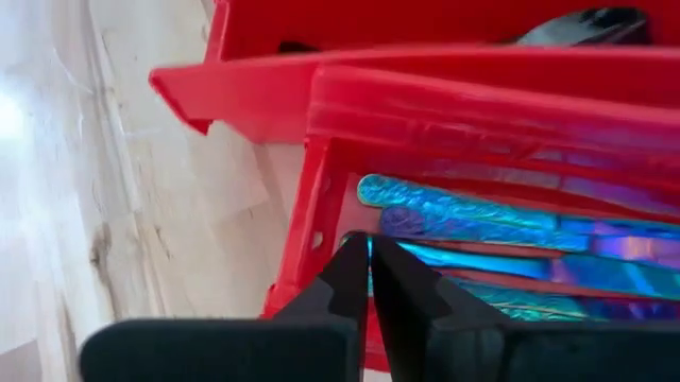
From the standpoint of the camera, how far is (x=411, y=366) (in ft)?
0.222

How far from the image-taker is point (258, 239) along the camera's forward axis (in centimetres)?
22.3

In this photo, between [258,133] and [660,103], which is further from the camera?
[258,133]

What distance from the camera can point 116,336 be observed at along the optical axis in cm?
3.3

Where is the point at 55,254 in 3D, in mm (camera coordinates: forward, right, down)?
(238, -198, 46)

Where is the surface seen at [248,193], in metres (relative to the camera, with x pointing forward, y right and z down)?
(0.232, -0.061, 0.003)

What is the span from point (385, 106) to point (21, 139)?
29.6cm

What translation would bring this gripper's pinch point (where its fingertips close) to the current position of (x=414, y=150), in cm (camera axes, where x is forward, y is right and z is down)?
(5.9, 2.7, -3.7)

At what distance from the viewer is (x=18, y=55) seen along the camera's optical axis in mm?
289

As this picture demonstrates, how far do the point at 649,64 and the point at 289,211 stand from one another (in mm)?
185

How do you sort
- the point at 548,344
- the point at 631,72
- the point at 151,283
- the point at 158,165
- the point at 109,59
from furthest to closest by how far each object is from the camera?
the point at 109,59 > the point at 158,165 > the point at 151,283 > the point at 631,72 > the point at 548,344

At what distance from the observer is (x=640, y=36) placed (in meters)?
0.180

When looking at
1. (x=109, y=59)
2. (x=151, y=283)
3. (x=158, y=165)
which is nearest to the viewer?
(x=151, y=283)

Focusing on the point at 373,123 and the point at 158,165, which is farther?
the point at 158,165

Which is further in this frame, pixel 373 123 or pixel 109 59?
pixel 109 59

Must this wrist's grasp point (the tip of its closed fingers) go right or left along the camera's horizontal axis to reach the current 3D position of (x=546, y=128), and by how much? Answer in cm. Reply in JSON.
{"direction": "right", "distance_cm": 6.8}

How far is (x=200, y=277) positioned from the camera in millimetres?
221

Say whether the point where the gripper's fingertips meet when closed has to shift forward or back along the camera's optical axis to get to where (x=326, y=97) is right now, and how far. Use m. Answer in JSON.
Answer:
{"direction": "forward", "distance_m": 0.032}

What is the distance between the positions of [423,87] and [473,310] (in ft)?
0.278

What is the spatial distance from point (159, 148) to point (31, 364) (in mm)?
161

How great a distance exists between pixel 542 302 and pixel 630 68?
126 mm

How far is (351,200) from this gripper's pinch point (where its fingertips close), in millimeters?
107

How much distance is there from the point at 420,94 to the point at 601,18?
141 millimetres

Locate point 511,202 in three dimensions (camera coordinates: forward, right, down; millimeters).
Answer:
(204, 103, 8)

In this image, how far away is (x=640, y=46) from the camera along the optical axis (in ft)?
0.598

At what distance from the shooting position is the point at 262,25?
0.730ft

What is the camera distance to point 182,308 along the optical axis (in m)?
0.218
